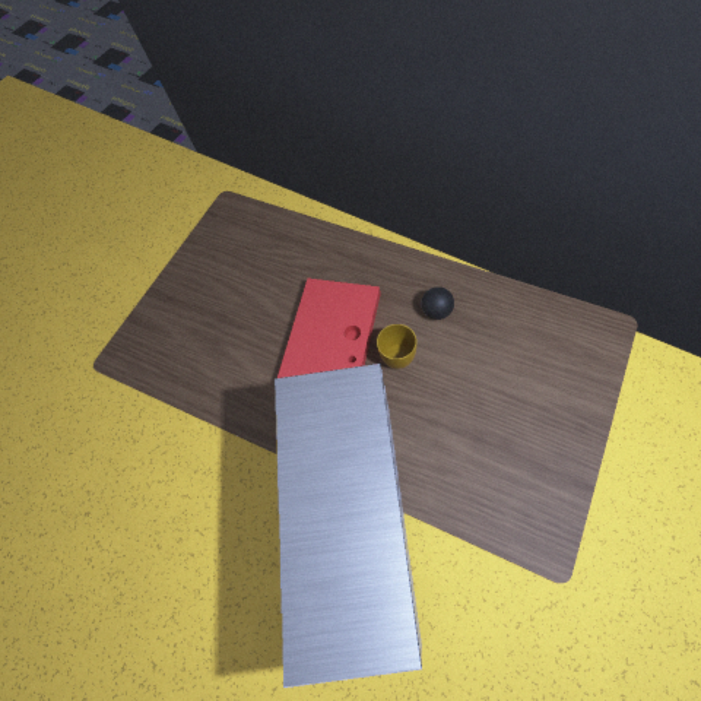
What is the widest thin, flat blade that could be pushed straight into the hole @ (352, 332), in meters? 0.022
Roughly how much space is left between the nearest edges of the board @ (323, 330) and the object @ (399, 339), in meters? 0.018
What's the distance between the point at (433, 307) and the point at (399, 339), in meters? 0.059
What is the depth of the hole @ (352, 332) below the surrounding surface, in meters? 0.014
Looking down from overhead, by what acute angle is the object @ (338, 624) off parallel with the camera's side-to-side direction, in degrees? 84
